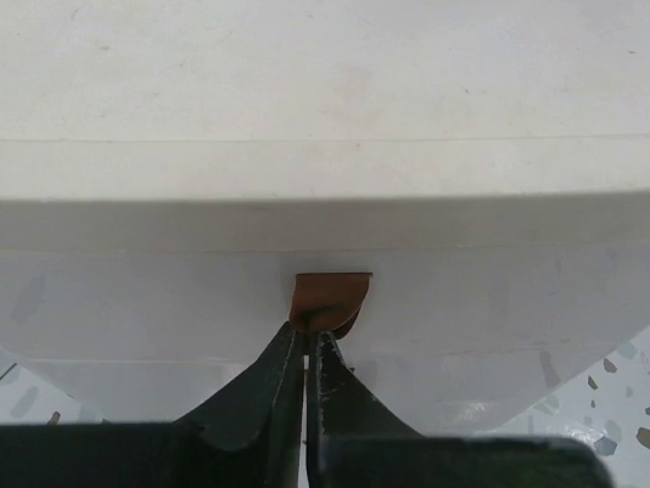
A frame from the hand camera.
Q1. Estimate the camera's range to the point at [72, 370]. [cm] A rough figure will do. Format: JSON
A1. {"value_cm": 19}

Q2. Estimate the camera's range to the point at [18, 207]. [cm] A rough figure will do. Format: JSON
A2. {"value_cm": 10}

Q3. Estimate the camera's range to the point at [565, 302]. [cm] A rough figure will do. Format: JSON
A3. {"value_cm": 15}

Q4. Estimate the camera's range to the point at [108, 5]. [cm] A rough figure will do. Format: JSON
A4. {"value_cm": 15}

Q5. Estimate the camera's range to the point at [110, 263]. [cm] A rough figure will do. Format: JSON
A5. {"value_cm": 12}

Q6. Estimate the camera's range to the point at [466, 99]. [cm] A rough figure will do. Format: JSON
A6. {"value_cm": 13}

